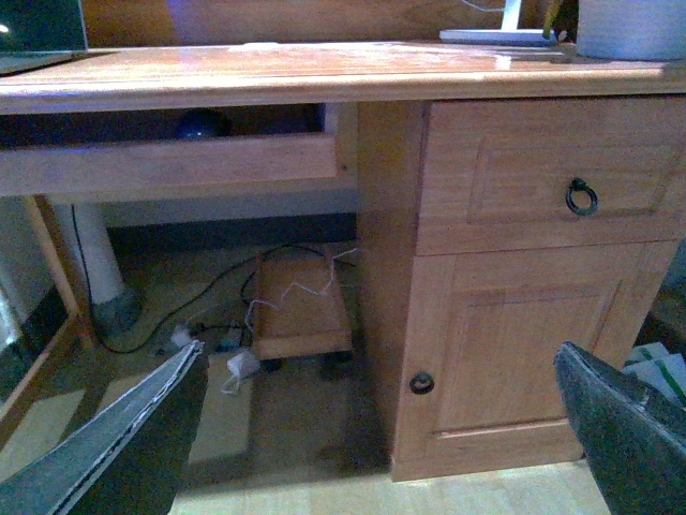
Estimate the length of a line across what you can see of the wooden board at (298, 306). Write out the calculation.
Real size ≈ 21.7 cm
Endpoints: (254, 311), (342, 302)
Apparent size = √((342 - 254)² + (311 - 302)²) = 88 px
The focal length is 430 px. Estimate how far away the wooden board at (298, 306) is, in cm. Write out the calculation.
Distance from the camera = focal length × real size / apparent size = 430 × 21.7 / 88 = 106.0 cm
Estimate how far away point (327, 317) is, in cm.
102.7
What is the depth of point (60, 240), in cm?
105.7
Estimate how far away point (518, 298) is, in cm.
61.6
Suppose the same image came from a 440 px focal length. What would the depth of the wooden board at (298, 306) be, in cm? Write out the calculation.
Distance from the camera = focal length × real size / apparent size = 440 × 21.7 / 88 = 108.5 cm
